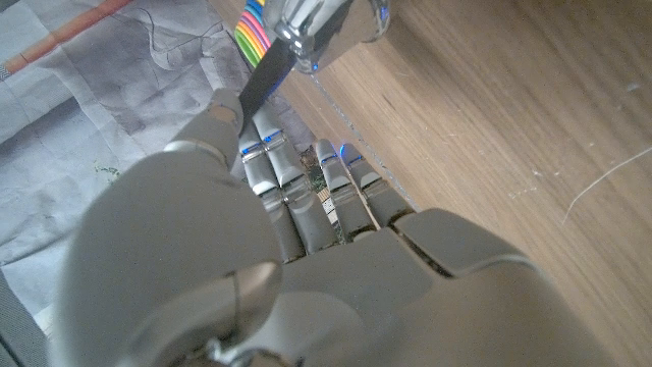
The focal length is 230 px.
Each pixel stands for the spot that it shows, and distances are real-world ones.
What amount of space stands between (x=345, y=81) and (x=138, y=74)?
2.086ft

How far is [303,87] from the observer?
0.46 metres

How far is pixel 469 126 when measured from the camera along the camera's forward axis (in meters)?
0.19

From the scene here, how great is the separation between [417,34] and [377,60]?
0.191 feet

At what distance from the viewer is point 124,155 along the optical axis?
24.54 inches

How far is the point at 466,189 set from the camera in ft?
0.80

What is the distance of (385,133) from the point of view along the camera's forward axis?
30.7 centimetres

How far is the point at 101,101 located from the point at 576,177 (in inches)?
35.30

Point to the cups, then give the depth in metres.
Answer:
[255,23], 0.250 metres

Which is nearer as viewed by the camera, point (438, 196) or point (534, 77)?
point (534, 77)

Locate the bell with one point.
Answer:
(328, 24)

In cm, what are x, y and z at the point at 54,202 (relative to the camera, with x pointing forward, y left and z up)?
(60.1, 70.1, -3.3)

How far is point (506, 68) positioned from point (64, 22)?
39.27 inches

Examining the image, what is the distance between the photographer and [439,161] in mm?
250

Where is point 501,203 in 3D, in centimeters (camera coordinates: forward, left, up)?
(21.3, -16.9, -1.2)

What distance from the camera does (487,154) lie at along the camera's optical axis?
0.624 feet

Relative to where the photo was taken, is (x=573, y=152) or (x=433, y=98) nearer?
(x=573, y=152)

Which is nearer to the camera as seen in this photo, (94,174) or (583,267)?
(583,267)

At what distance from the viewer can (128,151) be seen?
2.048ft
